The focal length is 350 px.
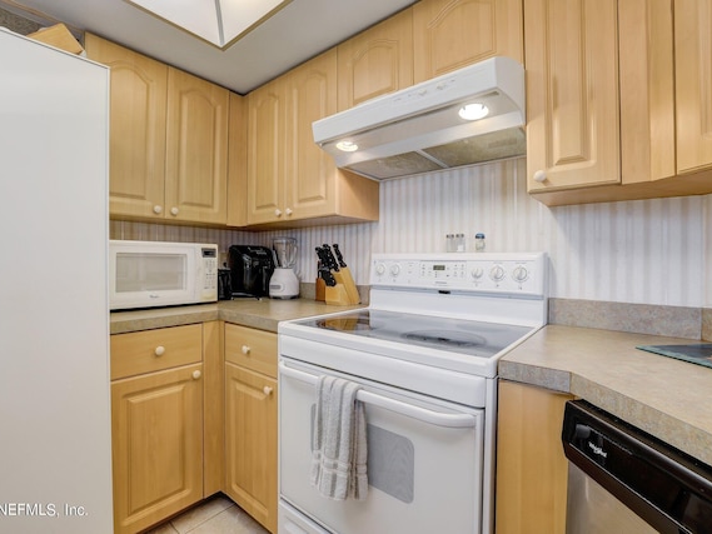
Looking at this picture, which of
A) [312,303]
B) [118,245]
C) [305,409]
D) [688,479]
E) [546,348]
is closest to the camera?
[688,479]

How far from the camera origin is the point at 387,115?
1.16 m

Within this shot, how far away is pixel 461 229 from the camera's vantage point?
4.99ft

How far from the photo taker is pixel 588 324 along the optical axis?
1219 millimetres

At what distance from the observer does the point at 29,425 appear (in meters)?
0.98

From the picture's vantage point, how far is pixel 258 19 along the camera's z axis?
1392mm

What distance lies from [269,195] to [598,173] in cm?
146

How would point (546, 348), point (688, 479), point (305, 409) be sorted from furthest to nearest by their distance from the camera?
point (305, 409) > point (546, 348) > point (688, 479)

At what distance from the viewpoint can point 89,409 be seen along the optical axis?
1.10 meters

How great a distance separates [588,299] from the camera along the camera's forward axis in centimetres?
123

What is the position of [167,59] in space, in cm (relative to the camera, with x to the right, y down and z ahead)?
(-94, -103, 168)

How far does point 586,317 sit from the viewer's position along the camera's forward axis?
1226mm

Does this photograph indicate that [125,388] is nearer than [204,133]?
Yes

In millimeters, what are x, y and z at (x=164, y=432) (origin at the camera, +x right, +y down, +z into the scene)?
(-787, 677, 1394)

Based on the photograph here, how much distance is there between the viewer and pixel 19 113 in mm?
950

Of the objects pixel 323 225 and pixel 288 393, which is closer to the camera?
pixel 288 393

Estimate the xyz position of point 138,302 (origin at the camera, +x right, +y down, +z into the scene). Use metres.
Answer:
(-0.97, 0.16, 1.51)

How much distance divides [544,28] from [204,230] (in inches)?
76.0

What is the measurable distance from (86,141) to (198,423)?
118 cm

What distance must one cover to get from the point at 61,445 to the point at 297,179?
53.5 inches

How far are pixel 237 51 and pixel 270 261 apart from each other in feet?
3.67

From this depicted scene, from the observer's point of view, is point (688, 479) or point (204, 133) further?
point (204, 133)

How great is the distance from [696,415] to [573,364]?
26cm
